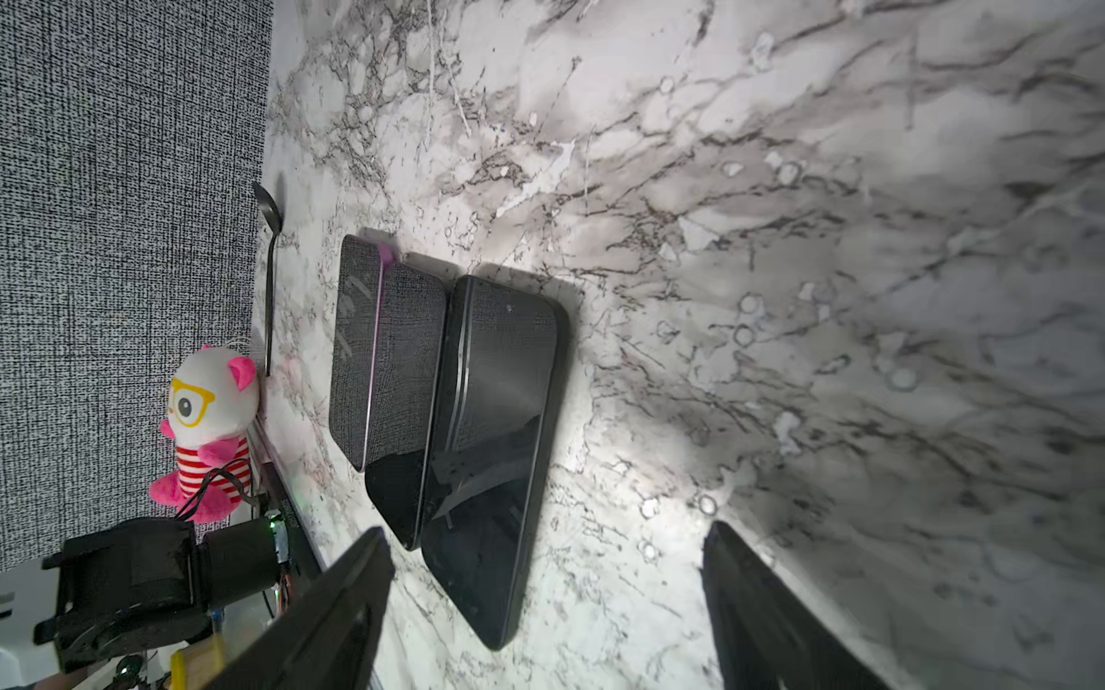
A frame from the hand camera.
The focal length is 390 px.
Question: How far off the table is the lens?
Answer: approx. 116mm

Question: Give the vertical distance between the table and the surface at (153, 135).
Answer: approx. 96mm

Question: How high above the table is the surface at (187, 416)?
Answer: approx. 70mm

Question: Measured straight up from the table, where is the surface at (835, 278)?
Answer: approx. 0mm

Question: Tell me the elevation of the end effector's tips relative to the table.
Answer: approx. 48mm

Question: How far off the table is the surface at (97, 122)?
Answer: approx. 142mm

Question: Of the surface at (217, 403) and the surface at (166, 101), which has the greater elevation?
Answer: the surface at (166, 101)

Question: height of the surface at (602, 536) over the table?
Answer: approx. 0mm

